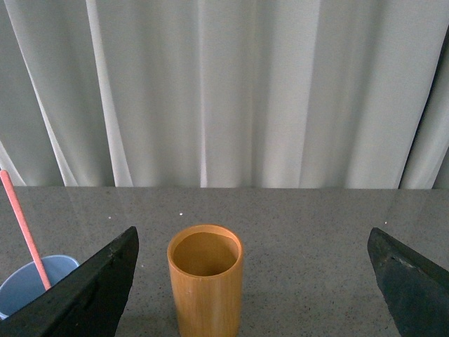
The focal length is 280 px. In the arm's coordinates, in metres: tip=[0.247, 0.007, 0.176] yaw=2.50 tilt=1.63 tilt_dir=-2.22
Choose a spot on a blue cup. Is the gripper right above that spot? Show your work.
Blue cup: pixel (32, 281)
Spot straight below the gripper: below the picture
Gap right in the picture ≈ -0.235 m
Gap up in the picture ≈ 0.149 m
Picture right, in the arm's axes = (cos(yaw), sin(yaw)) = (cos(2.50), sin(2.50)) = (-0.801, 0.598)
Picture up, in the arm's axes = (-sin(yaw), cos(yaw)) = (-0.598, -0.801)
Move = gap right * picture right + gap up * picture up = -0.235 * (-0.801, 0.598) + 0.149 * (-0.598, -0.801) = (0.099, -0.260) m
Goal = tip + move = (0.247, 0.007) + (0.099, -0.260) = (0.346, -0.253) m
Distance to move = sqrt(0.099^2 + (-0.260)^2) = 0.278 m
Lined up (within 0.02 m)? 0.278 >= 0.02, so no
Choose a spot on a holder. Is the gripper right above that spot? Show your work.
Holder: pixel (205, 280)
Spot straight below the gripper: below the picture
Gap right in the picture ≈ -0.029 m
Gap up in the picture ≈ 0.113 m
Picture right, in the arm's axes = (cos(yaw), sin(yaw)) = (cos(2.50), sin(2.50)) = (-0.801, 0.598)
Picture up, in the arm's axes = (-sin(yaw), cos(yaw)) = (-0.598, -0.801)
Move = gap right * picture right + gap up * picture up = -0.029 * (-0.801, 0.598) + 0.113 * (-0.598, -0.801) = (-0.044, -0.108) m
Goal = tip + move = (0.247, 0.007) + (-0.044, -0.108) = (0.203, -0.101) m
Distance to move = sqrt((-0.044)^2 + (-0.108)^2) = 0.117 m
Lined up (within 0.02 m)? 0.117 >= 0.02, so no
